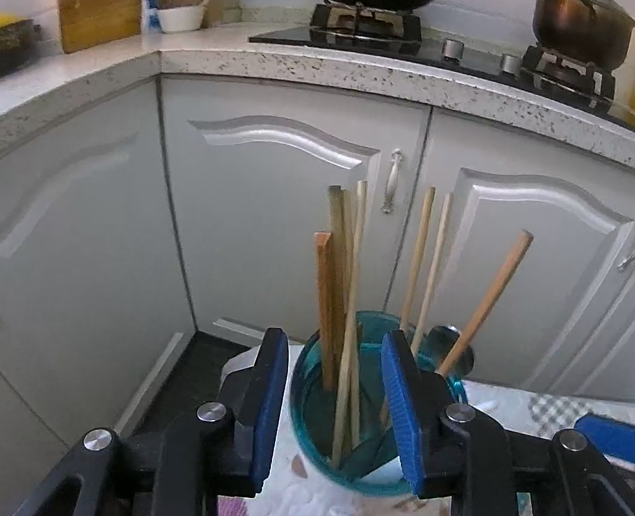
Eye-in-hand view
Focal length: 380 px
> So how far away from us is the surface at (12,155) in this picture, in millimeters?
Approx. 335 millimeters
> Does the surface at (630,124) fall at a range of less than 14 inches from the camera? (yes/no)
No
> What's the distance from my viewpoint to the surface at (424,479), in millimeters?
Approx. 65 millimeters
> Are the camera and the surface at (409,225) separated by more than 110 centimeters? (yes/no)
No
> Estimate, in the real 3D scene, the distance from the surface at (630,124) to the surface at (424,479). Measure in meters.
Approx. 0.681 meters
